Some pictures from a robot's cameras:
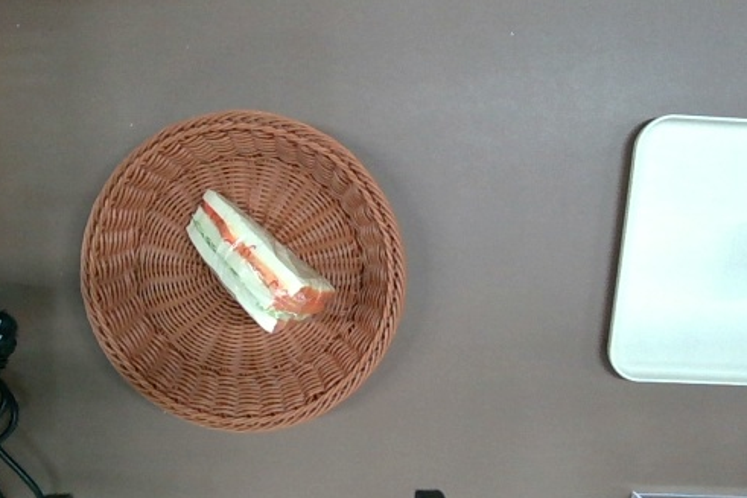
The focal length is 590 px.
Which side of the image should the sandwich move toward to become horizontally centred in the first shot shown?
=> right
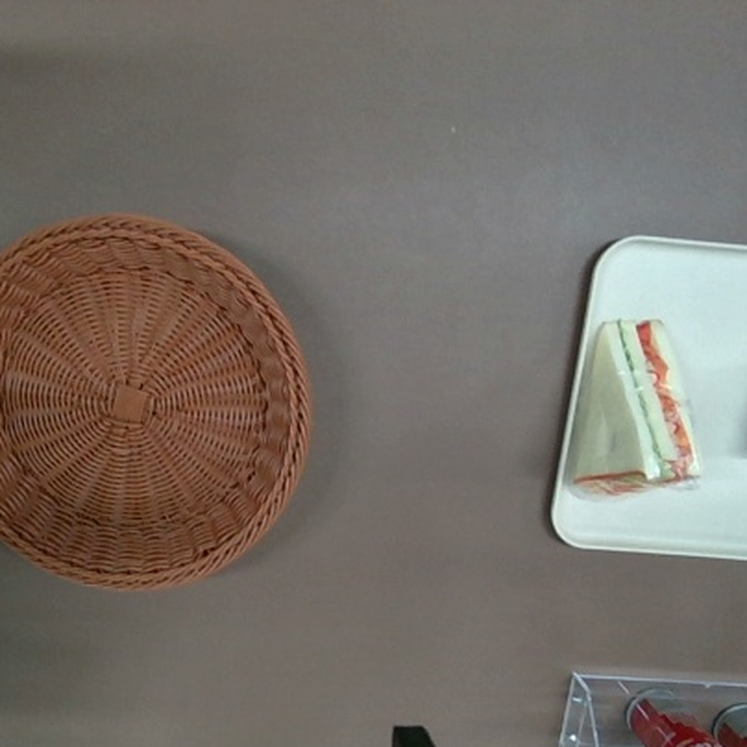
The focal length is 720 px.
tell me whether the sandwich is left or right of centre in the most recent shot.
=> right
